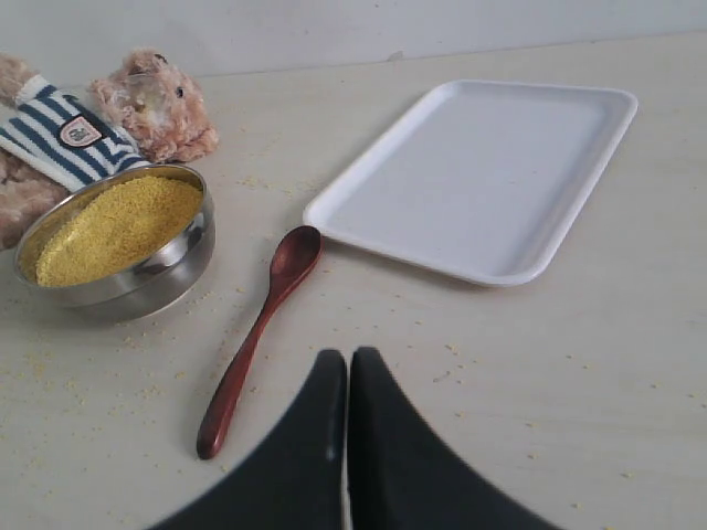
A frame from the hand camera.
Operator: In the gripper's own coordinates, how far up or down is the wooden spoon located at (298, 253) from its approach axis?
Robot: down: 7.9 cm
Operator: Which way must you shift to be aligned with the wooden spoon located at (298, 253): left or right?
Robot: left
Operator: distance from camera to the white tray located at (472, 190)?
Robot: approximately 43.2 cm
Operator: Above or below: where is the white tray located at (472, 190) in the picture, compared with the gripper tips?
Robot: above
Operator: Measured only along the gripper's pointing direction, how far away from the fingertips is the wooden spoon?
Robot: approximately 27.8 cm
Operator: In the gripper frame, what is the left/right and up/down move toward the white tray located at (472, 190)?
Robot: right: 10.0 cm, then down: 4.1 cm
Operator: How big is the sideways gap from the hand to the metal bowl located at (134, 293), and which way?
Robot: left: 13.7 cm
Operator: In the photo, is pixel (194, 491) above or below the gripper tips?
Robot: below
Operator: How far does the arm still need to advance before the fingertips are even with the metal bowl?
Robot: approximately 22.0 cm
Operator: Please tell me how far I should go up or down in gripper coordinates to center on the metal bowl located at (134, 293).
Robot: down: 8.3 cm
